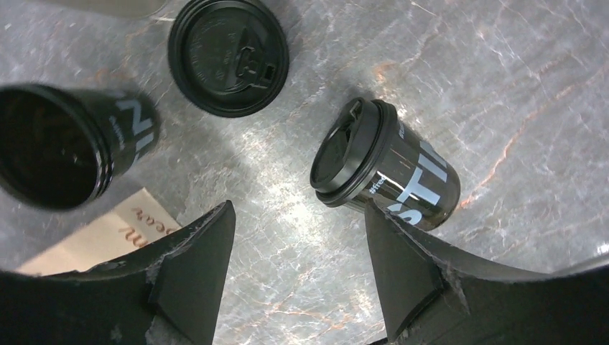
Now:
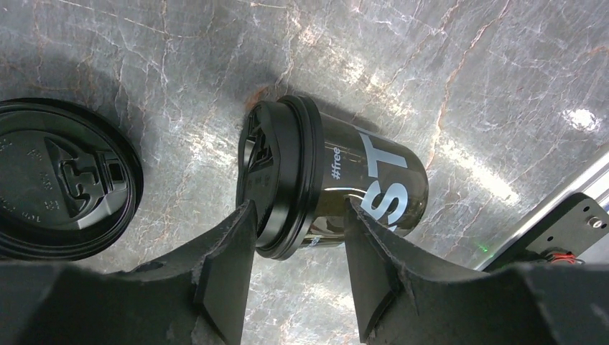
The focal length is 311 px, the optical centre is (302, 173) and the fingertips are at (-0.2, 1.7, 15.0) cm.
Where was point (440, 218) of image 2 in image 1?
[475, 237]
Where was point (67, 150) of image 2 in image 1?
[252, 42]
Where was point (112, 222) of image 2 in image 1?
[247, 105]
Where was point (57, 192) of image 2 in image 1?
[228, 67]
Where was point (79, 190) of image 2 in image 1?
[244, 71]
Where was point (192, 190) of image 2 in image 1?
[302, 117]
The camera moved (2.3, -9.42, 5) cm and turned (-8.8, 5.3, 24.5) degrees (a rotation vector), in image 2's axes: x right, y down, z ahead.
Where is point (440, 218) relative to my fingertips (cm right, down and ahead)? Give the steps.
In image 1: (475, 237)
Lens distortion: small
Without the rotation = (475, 237) rotated by (8.8, -5.3, -24.5) degrees = (440, 121)
Shift in y = 121 - 218 = -97 px
Pixels from centre = 121 - 173 = -52 px
Depth = (focal length × move down - pixels from centre × move ahead) / shift = (311 × (-9.42) - (-52) × 5) / (-97) = (-2929.62 - (-260)) / (-97) = -2669.62 / (-97) = 27.5 cm
Right of the camera = (x - centre x) × depth / focal length = (440 - 302) × 27.5 / 311 = 12.2 cm
Down from the camera = (y - centre y) × depth / focal length = (218 - 173) × 27.5 / 311 = 4.0 cm
From the fingertips = (right, down, depth) - fingertips = (12.2, 4.0, 27.5) - (-0.2, 1.7, 15.0) = (12.4, 2.3, 12.5) cm
If I closed now, would that point be between the fingertips? no
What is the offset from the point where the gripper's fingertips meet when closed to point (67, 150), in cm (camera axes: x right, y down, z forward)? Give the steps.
In image 1: (252, 42)
Lens distortion: small
Without the rotation = (252, 42) rotated by (8.8, -5.3, -24.5) degrees = (151, 22)
Shift in y = 22 - 150 = -128 px
Pixels from centre = 22 - 173 = -151 px
Depth = (focal length × move down - pixels from centre × move ahead) / shift = (311 × (-9.42) - (-151) × 5) / (-128) = (-2929.62 - (-755)) / (-128) = -2174.62 / (-128) = 17.0 cm
Right of the camera ≈ -13.0 cm
Down from the camera ≈ -1.3 cm
From the fingertips = (right, down, depth) - fingertips = (-13.0, -1.3, 17.0) - (-0.2, 1.7, 15.0) = (-12.8, -3.0, 2.0) cm
If I closed now, would that point be between the fingertips? no
